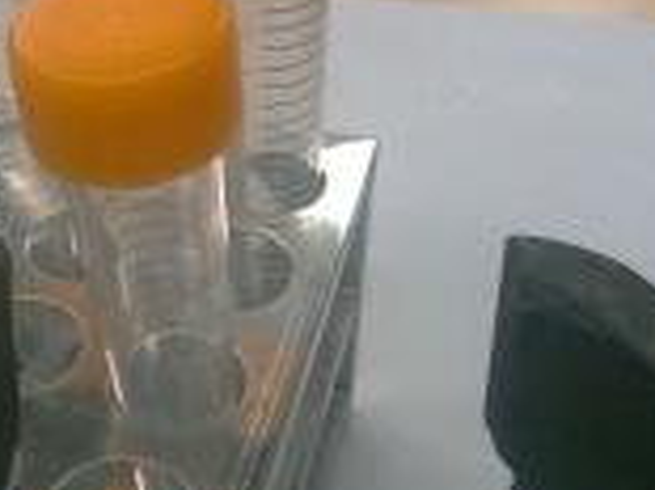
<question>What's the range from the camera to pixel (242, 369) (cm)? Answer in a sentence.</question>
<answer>Pixel (242, 369) sits 13 centimeters from the camera.</answer>
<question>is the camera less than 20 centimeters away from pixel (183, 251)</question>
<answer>yes</answer>
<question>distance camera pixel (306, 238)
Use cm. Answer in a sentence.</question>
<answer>The range from the camera to pixel (306, 238) is 15 centimeters.</answer>
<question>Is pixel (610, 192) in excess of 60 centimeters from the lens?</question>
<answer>no</answer>
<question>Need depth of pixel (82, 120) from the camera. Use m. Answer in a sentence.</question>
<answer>The distance from the camera to pixel (82, 120) is 0.08 meters.</answer>
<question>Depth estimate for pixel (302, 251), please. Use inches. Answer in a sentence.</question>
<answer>Looking through the camera, pixel (302, 251) is about 6 inches away.</answer>
